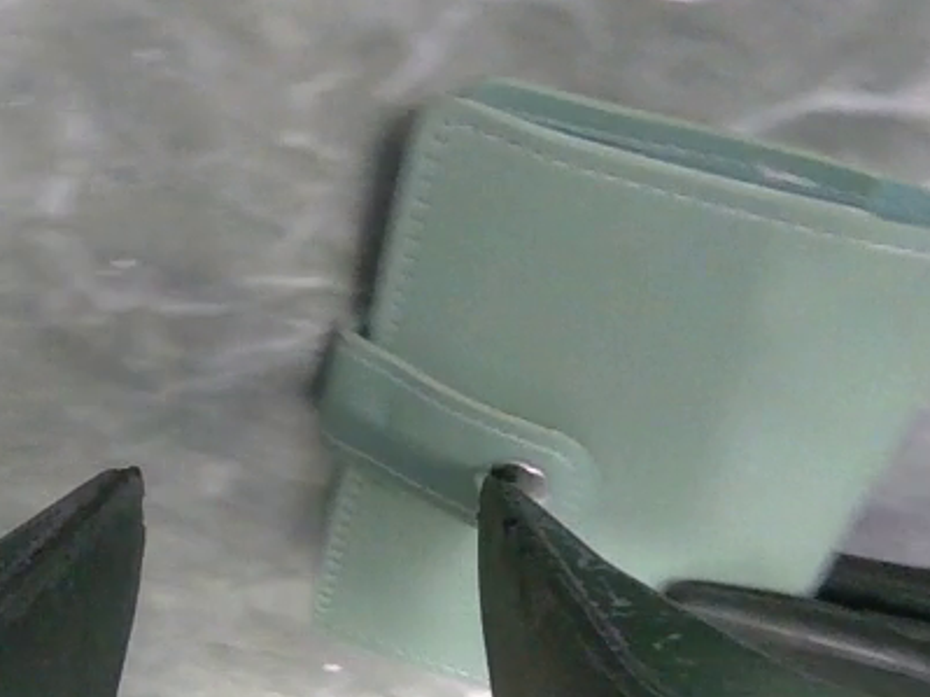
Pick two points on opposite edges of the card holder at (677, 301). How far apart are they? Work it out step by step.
Real span ≈ 8.1 cm
Edges: (349, 331), (869, 487)
Span in the image = √((869 - 349)² + (487 - 331)²) = 543 px
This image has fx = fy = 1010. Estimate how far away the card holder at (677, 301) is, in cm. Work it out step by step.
Distance = focal length · real span / span in the image = 1010 · 8.1 / 543 = 15.1 cm
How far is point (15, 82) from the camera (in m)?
0.128
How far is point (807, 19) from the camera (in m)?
0.148
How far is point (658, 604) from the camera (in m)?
0.096
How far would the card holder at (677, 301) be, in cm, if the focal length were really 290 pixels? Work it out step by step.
Distance = focal length · real span / span in the image = 290 · 8.1 / 543 = 4.3 cm
